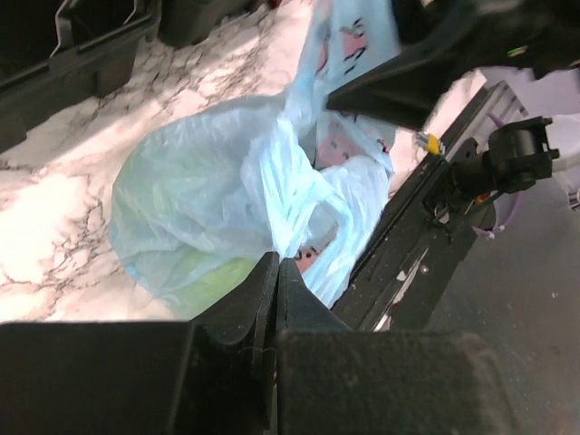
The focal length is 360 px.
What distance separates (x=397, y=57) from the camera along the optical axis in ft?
0.782

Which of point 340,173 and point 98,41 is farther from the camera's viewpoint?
point 98,41

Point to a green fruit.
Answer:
(213, 276)

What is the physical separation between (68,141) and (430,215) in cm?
47.7

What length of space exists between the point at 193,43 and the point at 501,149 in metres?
0.423

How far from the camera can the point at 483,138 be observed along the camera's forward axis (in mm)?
651

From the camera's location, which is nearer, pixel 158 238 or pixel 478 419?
pixel 478 419

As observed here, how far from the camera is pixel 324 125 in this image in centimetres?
29.5

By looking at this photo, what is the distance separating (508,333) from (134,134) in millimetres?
607

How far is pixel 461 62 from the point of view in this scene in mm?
225

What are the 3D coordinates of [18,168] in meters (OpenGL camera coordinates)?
(-0.243, 0.048, -0.311)

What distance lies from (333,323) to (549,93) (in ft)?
2.753

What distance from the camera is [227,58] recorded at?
43.9 centimetres

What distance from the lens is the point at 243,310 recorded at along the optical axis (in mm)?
87

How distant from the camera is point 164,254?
0.281 m

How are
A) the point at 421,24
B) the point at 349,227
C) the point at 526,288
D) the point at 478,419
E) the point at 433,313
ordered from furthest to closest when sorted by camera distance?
the point at 526,288 → the point at 433,313 → the point at 421,24 → the point at 349,227 → the point at 478,419

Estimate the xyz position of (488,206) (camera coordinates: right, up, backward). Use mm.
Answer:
(340, 27, -613)

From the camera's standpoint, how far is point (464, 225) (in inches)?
22.45
